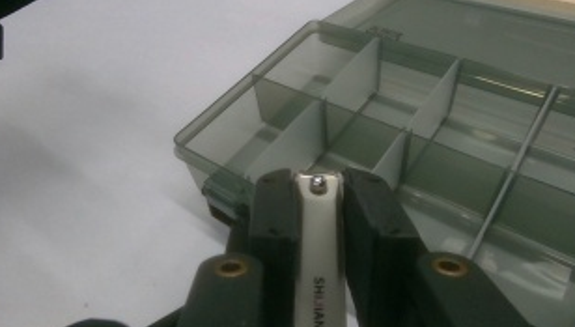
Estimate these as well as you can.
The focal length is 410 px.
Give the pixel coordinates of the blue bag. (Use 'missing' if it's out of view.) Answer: missing
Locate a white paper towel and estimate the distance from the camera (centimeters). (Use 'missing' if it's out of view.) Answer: missing
